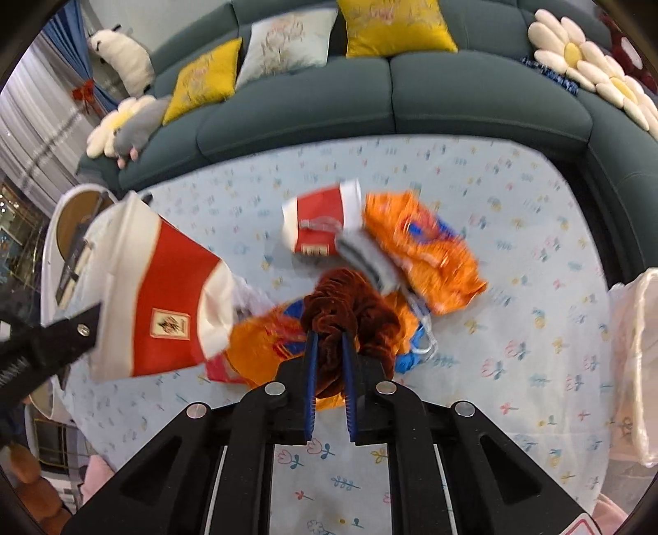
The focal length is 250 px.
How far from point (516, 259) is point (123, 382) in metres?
0.53

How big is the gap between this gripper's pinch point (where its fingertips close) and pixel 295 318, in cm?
6.1

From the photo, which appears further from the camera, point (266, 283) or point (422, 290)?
point (266, 283)

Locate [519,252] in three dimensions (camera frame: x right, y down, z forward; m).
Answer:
(0.193, -0.025, 0.210)

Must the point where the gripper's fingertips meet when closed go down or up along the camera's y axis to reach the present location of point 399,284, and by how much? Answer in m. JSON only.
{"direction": "up", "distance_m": 0.031}

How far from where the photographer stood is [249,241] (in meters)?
0.31

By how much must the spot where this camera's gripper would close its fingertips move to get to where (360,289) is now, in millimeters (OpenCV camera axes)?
(16, -29, 21)

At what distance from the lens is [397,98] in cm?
56.1

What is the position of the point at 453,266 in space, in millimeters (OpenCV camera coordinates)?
(94, -8, 180)

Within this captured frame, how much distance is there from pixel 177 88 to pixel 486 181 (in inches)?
56.01

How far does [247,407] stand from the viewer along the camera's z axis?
0.222 ft

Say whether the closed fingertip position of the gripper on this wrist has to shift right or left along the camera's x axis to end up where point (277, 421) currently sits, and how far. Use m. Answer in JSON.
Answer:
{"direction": "left", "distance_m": 0.017}

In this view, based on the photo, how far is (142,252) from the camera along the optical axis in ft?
0.29

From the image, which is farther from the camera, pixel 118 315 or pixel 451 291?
pixel 451 291

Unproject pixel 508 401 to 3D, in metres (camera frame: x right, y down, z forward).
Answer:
(0.147, 0.104, 0.155)

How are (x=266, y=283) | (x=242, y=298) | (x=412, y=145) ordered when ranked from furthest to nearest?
(x=412, y=145)
(x=266, y=283)
(x=242, y=298)

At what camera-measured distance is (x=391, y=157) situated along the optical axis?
0.32m

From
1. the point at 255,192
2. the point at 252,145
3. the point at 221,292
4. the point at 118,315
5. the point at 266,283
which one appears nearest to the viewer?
the point at 118,315

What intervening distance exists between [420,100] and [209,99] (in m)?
0.89

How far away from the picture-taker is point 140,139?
2.751ft

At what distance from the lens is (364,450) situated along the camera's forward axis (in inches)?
6.72

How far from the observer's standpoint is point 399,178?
293 millimetres

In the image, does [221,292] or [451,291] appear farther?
[451,291]

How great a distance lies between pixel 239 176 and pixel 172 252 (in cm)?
32.9

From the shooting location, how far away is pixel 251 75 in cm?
77.0

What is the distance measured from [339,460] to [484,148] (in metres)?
0.41

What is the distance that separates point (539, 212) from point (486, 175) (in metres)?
0.08
